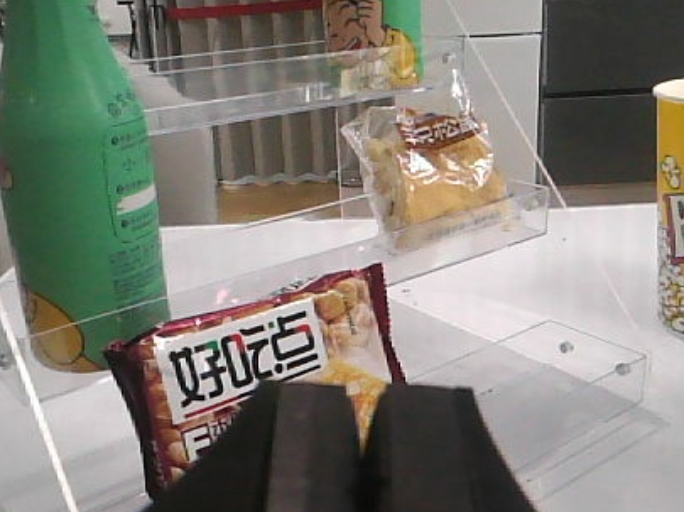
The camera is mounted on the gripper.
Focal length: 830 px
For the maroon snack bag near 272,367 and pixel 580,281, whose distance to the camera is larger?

pixel 580,281

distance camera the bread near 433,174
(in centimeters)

49.8 cm

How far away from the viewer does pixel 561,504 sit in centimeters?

43.2 cm

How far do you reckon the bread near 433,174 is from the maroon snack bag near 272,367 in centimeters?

18.0 cm

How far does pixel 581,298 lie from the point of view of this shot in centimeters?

69.3 cm

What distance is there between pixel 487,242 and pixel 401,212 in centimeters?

6.3 cm

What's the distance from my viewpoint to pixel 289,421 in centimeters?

10.3 cm

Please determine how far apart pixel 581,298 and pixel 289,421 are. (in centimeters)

62.6 cm

